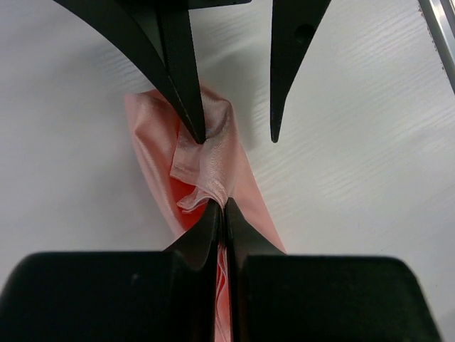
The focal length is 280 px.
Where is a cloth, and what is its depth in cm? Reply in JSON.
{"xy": [187, 174], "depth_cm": 17.8}
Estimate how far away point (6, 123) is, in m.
0.183
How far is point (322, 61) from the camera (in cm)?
21.7
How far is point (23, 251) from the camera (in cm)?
18.9
